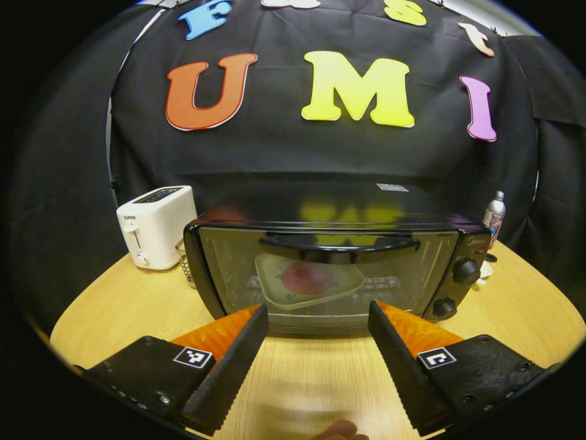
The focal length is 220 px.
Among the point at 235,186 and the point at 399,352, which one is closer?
the point at 399,352

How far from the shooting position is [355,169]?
52.6 centimetres

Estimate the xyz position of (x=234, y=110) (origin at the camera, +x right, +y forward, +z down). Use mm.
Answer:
(-172, 503, -337)

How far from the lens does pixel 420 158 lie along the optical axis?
1.637ft

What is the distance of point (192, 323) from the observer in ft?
0.869

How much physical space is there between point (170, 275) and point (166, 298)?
7.5 cm

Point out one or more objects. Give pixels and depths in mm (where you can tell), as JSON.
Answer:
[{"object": "wooden table", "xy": [110, 307]}, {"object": "pale square plate", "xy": [307, 287], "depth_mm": 201}, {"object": "black electric oven", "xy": [331, 267]}, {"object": "small bottle", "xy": [493, 214], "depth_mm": 354}, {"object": "white toaster", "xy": [157, 226], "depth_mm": 352}]

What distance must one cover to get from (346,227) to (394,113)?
509 millimetres

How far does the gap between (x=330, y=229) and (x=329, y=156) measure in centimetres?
40.8

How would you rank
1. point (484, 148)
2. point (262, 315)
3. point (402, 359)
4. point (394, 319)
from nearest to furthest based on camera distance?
point (402, 359) → point (394, 319) → point (262, 315) → point (484, 148)

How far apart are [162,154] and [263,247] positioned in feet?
1.924

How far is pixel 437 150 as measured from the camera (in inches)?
19.02

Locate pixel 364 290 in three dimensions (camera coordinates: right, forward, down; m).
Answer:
(0.070, 0.196, 0.081)

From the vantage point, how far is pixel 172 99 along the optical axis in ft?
1.601

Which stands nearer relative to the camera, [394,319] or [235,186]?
[394,319]

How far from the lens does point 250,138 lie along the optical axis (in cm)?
52.3

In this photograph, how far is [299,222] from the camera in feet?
0.613

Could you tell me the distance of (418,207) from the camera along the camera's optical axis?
21.5 cm
